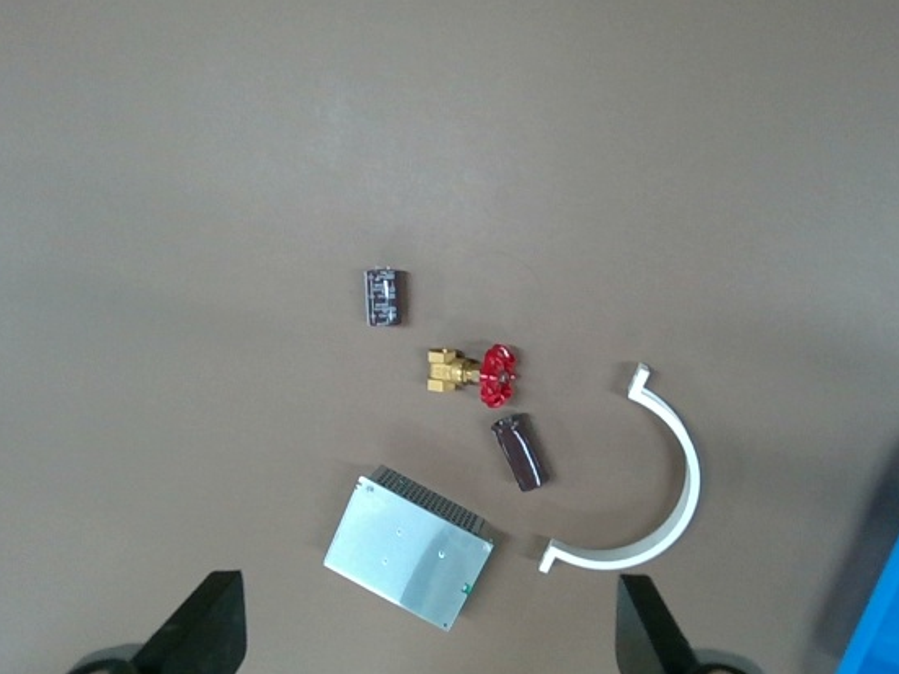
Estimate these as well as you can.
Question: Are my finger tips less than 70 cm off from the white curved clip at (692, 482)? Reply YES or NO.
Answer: YES

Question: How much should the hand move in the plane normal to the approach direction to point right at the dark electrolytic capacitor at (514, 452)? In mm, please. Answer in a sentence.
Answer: The gripper should go 47 mm to the right and 41 mm down.

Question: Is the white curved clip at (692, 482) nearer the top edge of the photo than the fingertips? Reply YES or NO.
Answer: YES.

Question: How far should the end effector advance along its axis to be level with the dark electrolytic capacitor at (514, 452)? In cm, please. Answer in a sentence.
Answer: The along-axis distance from the fingertips to the dark electrolytic capacitor at (514, 452) works out to 36.8 cm.

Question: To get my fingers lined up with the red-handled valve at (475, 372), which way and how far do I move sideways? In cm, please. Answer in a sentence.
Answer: The sideways correction needed to align the end effector with the red-handled valve at (475, 372) is 1.4 cm to the right.

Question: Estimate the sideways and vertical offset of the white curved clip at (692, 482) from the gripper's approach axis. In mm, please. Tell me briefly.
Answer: It's 189 mm to the right and 59 mm down.

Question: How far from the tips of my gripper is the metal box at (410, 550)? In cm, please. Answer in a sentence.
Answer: The metal box at (410, 550) is located 40.4 cm from the end effector's fingertips.

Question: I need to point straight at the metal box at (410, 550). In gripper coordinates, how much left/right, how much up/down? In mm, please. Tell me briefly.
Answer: You'd move 43 mm to the left and 131 mm down.

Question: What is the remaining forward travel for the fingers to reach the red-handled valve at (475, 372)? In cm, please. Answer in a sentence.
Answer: Moving straight along its axis, the tool tip reaches the level of the red-handled valve at (475, 372) after 36.5 cm.

